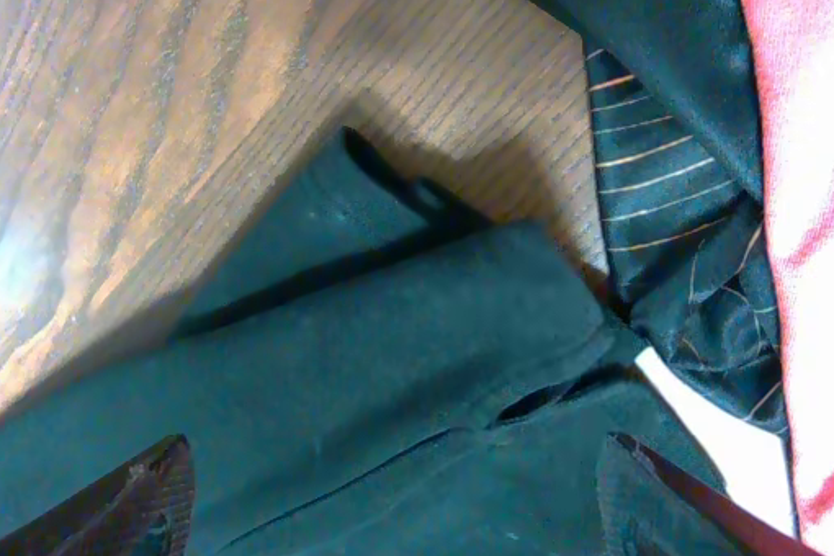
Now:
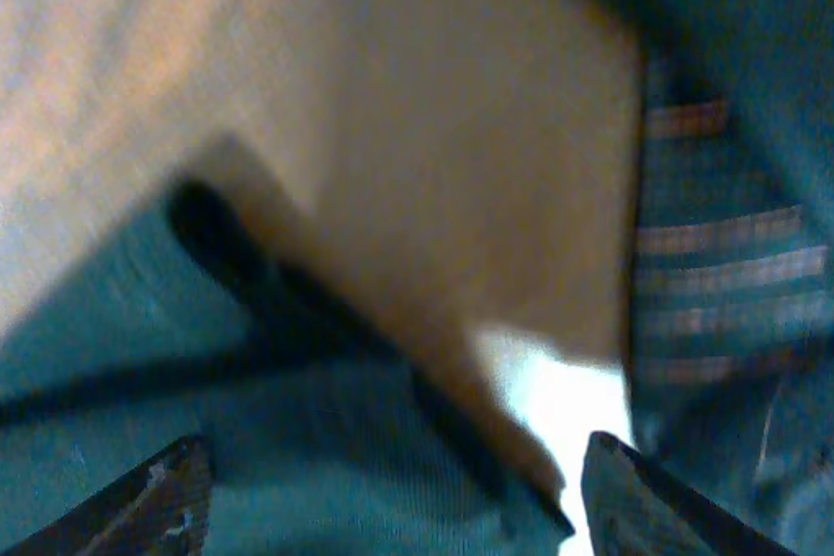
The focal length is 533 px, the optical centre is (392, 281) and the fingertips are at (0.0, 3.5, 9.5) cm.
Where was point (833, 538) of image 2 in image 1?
[755, 340]
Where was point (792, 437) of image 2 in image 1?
[709, 275]
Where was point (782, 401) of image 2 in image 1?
[702, 253]
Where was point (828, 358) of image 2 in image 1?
[726, 220]
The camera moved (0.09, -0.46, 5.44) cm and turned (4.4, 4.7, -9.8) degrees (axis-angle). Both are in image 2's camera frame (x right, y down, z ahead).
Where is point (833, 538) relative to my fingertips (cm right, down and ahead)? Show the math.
Match in image 1: (755, 340)
Lens distortion: small
Without the rotation = (755, 340) rotated by (-4.4, -4.7, 9.8) degrees = (681, 433)
Disparity in x = 681 - 833 = -152 px
Pixels from centre = 681 - 392 = 289 px
Depth = (focal length · move right - pixels from centre · move ahead) / disparity = (533 · 0.09 - 289 · 5.44) / (-152) = (47.97 - 1572.16) / (-152) = -1524.19 / (-152) = 10.0 cm
Right of the camera = (x - centre x) · depth / focal length = (833 - 392) · 10.0 / 533 = 8.3 cm
Down from the camera = (y - centre y) · depth / focal length = (538 - 281) · 10.0 / 533 = 4.8 cm
Offset = (right, down, depth) - fingertips = (8.3, 4.8, 10.0) - (0.0, 3.5, 9.5) = (8.3, 1.3, 0.5) cm
Is that point where the fingertips would close? no
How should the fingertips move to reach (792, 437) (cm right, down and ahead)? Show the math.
Match in image 1: (709, 275)
Lens distortion: small
Without the rotation = (709, 275) rotated by (-4.4, -4.7, 9.8) degrees = (647, 364)
Disparity in x = 647 - 792 = -145 px
Pixels from centre = 647 - 392 = 255 px
Depth = (focal length · move right - pixels from centre · move ahead) / disparity = (533 · 0.09 - 255 · 5.44) / (-145) = (47.97 - 1387.2) / (-145) = -1339.23 / (-145) = 9.2 cm
Right of the camera = (x - centre x) · depth / focal length = (792 - 392) · 9.2 / 533 = 6.9 cm
Down from the camera = (y - centre y) · depth / focal length = (437 - 281) · 9.2 / 533 = 2.7 cm
Offset = (right, down, depth) - fingertips = (6.9, 2.7, 9.2) - (0.0, 3.5, 9.5) = (6.9, -0.8, -0.3) cm
Is that point where the fingertips would close? no
